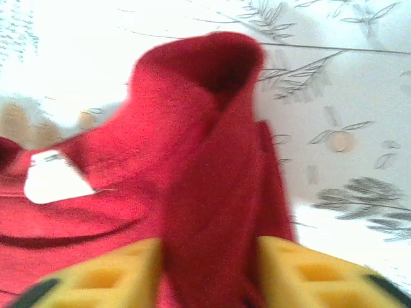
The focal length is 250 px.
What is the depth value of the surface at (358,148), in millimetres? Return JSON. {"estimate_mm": 106}
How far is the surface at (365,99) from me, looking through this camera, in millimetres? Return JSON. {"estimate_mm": 104}
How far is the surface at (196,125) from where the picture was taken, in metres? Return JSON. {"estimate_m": 0.120}
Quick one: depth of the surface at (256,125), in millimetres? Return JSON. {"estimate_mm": 121}
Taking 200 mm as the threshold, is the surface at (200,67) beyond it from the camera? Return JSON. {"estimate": false}
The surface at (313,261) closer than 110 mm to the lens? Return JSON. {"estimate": true}
